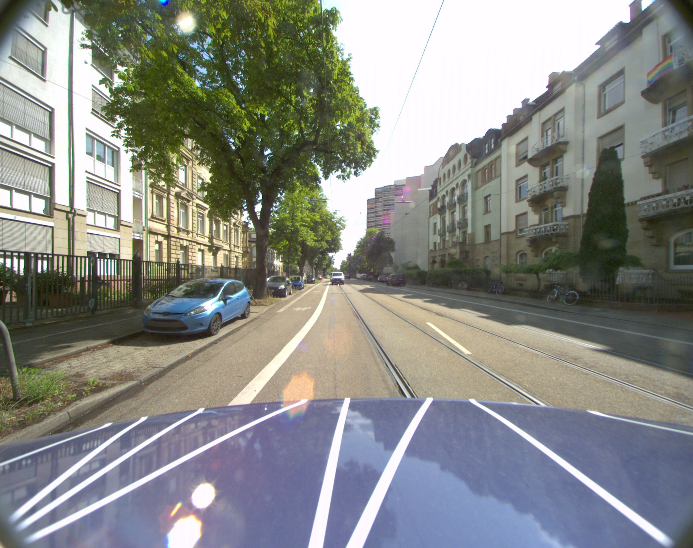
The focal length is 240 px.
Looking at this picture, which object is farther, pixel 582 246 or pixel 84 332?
pixel 582 246

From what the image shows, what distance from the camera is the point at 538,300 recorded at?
46.5ft

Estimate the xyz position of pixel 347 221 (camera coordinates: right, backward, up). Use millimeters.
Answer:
(-44, -27988, 6278)

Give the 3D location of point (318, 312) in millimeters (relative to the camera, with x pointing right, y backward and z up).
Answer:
(-1252, -10500, -1558)

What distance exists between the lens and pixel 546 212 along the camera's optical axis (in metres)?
20.5

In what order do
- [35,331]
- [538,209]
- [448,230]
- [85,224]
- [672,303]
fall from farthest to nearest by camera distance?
[448,230] → [538,209] → [85,224] → [672,303] → [35,331]

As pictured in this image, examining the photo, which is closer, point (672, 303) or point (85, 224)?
point (672, 303)

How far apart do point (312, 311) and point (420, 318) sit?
4706 millimetres

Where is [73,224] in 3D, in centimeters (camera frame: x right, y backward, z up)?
(-1456, -1292, 277)

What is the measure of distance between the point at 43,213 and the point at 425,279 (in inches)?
1343

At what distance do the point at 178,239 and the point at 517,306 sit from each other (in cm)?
2613

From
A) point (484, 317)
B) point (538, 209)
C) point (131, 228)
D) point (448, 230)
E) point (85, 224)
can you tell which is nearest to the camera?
point (484, 317)

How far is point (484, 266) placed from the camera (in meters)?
29.1

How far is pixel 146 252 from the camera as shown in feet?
59.4

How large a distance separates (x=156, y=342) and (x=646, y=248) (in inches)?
916

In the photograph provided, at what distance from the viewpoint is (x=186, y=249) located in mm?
23065

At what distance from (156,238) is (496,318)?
2351 centimetres

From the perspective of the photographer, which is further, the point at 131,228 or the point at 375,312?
the point at 131,228

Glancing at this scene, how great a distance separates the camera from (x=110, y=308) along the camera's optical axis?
33.7 feet

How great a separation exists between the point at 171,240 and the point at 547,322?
2554 centimetres

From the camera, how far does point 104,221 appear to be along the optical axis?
15.1 meters

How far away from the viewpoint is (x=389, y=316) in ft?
30.6

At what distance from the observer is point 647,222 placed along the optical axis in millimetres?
13134
